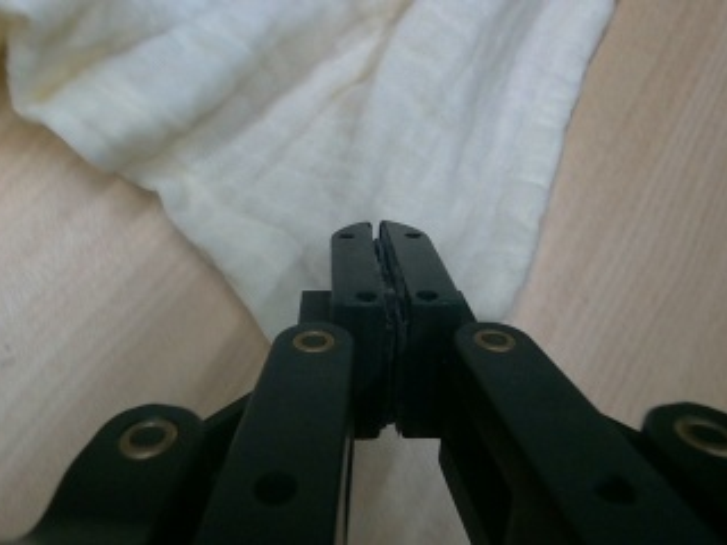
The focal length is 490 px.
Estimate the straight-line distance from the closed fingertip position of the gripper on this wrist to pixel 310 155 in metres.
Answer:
0.036

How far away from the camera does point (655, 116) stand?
0.141 m

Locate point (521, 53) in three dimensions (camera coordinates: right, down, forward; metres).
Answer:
(0.043, -0.060, 0.137)

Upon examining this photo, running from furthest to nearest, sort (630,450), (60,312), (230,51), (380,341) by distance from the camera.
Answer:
1. (230,51)
2. (60,312)
3. (380,341)
4. (630,450)

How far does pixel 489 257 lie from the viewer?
0.121 m

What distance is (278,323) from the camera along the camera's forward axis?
0.355 ft

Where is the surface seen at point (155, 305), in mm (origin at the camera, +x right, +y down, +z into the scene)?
(-45, 7, 104)

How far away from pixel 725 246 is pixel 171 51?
0.152 m

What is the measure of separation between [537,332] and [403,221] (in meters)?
0.041

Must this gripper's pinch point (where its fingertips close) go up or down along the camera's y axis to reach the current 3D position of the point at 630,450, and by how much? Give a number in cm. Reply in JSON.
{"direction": "down", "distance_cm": 1.8}

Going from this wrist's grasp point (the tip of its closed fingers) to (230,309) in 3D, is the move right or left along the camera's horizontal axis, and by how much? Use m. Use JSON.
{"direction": "left", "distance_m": 0.034}

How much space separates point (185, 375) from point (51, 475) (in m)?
0.031

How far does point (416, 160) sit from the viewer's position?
0.405ft

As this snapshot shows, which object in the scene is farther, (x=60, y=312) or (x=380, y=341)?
(x=60, y=312)

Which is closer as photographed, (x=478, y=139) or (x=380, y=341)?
(x=380, y=341)

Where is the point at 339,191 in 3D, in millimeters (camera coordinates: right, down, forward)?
(-6, -19, 118)

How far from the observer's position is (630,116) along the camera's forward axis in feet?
0.457

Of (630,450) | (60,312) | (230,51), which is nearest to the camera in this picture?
(630,450)

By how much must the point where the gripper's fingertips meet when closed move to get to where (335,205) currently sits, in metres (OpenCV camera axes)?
(-0.012, -0.018, 0.005)

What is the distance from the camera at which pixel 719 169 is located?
14.1 cm

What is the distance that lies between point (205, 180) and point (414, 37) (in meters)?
0.068

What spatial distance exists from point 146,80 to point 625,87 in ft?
0.422

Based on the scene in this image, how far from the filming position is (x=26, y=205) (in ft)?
0.340

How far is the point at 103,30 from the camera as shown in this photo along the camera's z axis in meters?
0.116

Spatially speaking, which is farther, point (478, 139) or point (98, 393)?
point (478, 139)

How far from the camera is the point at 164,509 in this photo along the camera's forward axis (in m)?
0.049
